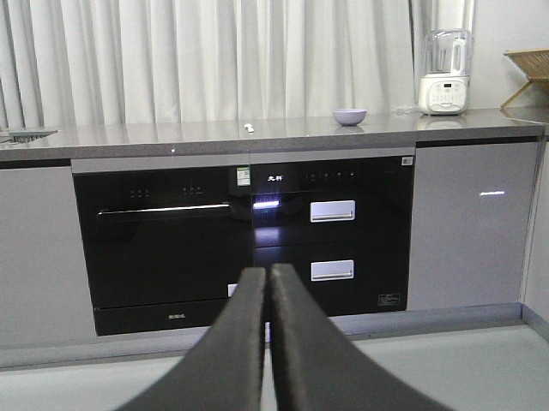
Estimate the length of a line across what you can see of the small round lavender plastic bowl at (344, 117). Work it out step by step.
True size: about 11.3 cm
Opposite edges: (334, 117), (364, 117)
Size in pixels = 364 - 334 = 30 px
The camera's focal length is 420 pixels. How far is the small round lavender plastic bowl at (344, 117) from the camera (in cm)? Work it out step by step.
Distance = focal length * true size / size in pixels = 420 * 11.3 / 30 = 158.2 cm
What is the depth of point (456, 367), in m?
1.500
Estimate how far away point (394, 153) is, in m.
1.492
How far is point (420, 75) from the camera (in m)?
2.021
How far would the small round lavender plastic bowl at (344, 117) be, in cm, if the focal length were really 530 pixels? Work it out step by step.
Distance = focal length * true size / size in pixels = 530 * 11.3 / 30 = 199.6 cm
